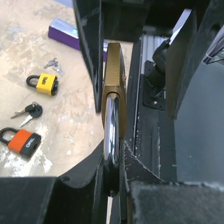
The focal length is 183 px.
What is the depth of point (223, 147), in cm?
55.3
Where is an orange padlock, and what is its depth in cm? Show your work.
Location: (19, 140)
Endpoints: (0, 130), (36, 147)
Apparent size = √((36 - 0)² + (147 - 130)²) = 40 px
Physical size ≈ 7.5 cm
Depth = focal length × physical size / apparent size = 183 × 7.5 / 40 = 34.3 cm
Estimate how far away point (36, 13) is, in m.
0.57
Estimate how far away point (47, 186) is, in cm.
3.9
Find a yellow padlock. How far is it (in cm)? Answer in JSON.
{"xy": [43, 84], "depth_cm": 41.2}
